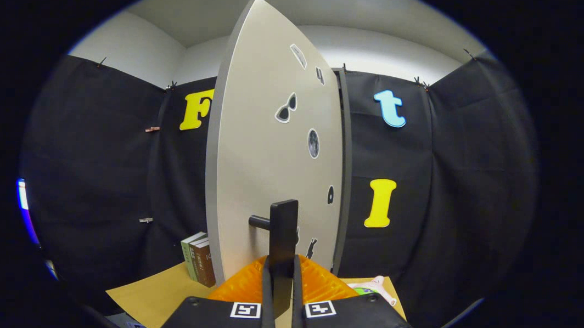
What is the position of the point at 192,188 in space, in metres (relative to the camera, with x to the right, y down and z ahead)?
(-0.568, 0.155, 0.913)

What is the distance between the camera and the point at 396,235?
77.6 centimetres

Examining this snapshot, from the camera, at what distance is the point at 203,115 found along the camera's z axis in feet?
3.113

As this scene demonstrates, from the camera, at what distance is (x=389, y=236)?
78.3cm

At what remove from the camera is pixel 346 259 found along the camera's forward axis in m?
0.805

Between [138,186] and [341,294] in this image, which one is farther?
[138,186]

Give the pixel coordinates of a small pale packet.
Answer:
(374, 288)

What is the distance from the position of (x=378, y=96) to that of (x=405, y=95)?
0.598ft

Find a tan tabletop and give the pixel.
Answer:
(157, 298)

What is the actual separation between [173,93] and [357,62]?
1.318m

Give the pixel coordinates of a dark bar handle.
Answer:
[284, 232]

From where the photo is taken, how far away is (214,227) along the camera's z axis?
104 mm

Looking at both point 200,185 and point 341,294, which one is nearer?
point 341,294

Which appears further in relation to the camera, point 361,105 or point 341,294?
point 361,105

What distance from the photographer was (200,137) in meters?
0.944

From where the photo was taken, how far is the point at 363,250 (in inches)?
31.40

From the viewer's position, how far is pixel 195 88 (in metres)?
0.992

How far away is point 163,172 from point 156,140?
0.909 ft

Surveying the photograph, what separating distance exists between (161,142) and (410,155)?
1545 millimetres

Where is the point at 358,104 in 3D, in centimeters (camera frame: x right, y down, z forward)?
(35.9, -37.3, 87.7)
